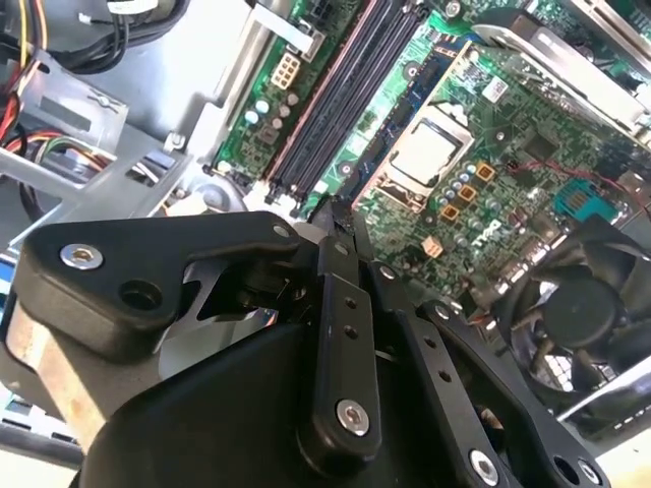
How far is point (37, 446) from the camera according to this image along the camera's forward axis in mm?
192

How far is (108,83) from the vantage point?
26.9 cm

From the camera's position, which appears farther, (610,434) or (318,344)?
(610,434)

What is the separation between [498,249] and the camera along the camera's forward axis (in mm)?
319

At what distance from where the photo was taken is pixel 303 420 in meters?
0.063

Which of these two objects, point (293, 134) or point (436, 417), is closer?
point (436, 417)

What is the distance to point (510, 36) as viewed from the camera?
0.179 metres

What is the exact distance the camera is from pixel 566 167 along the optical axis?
28.3cm

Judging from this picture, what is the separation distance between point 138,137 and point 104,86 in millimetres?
44

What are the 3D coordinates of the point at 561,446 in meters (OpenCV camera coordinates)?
(0.049, 0.042, 0.082)

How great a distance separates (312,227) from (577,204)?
0.228m

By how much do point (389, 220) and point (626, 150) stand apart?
161 millimetres

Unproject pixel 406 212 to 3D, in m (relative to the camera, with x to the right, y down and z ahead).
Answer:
(0.061, -0.023, 0.301)

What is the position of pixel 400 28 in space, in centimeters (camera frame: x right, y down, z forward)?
(4.4, -12.5, 23.3)

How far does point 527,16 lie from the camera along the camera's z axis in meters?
0.176

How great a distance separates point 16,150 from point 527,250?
0.365 m

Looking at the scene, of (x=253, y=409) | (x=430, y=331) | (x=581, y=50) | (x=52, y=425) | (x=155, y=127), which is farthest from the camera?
(x=155, y=127)

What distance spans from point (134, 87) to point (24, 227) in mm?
133

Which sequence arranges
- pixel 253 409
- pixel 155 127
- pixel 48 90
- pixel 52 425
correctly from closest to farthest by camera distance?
pixel 253 409
pixel 52 425
pixel 48 90
pixel 155 127

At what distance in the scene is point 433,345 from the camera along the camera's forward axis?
0.093 metres

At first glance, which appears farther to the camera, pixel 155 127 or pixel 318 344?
pixel 155 127

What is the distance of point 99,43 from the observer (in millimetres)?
235
